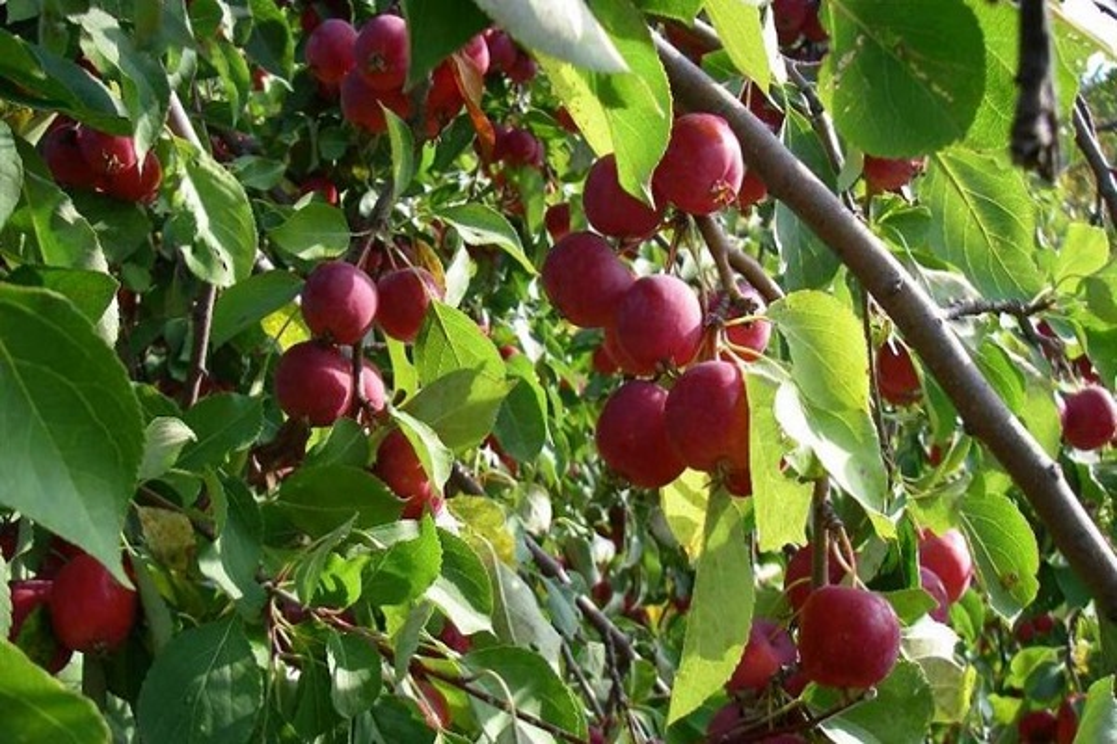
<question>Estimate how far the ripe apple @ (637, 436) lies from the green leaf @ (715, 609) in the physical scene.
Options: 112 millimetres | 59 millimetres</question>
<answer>59 millimetres</answer>
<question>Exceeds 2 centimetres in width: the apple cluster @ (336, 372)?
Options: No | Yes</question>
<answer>Yes</answer>
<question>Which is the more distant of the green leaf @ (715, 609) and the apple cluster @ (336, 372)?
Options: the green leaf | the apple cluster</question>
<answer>the apple cluster</answer>
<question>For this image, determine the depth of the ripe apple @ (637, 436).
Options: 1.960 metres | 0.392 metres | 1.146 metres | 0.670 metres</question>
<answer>0.670 metres</answer>
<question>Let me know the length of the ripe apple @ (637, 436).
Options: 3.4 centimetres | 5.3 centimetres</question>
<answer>3.4 centimetres</answer>
